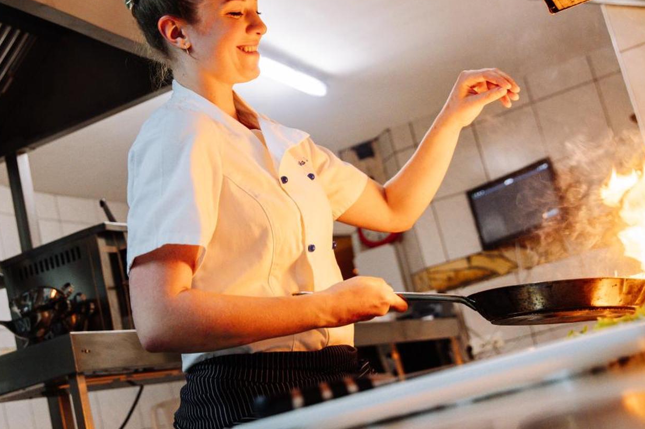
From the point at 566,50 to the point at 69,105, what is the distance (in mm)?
3255

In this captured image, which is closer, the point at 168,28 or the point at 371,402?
the point at 371,402

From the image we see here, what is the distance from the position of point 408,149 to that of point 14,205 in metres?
3.31

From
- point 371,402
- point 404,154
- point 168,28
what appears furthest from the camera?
point 404,154

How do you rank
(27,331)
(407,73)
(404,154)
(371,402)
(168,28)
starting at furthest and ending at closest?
(404,154)
(407,73)
(27,331)
(168,28)
(371,402)

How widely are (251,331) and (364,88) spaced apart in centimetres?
386

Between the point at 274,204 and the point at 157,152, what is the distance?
0.16 meters

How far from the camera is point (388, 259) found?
556 centimetres

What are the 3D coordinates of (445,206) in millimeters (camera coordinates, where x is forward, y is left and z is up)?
(5298, -773, 48)

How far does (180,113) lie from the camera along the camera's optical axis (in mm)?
1050

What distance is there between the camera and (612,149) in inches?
190

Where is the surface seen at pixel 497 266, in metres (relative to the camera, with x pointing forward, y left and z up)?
(5.08, -1.05, -0.31)

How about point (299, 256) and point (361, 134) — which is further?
point (361, 134)

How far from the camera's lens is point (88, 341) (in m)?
1.82

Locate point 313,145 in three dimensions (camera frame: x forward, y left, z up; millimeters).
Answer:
(1297, 14, 108)

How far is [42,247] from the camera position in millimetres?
2233

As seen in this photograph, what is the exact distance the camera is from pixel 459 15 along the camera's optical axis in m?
3.99

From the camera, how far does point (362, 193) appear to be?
1.34 m

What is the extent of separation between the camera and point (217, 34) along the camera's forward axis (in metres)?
1.15

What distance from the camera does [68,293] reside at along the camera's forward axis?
212 centimetres

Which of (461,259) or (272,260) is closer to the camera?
(272,260)

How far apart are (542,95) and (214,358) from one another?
4.29 meters

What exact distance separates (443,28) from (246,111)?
3.03 m
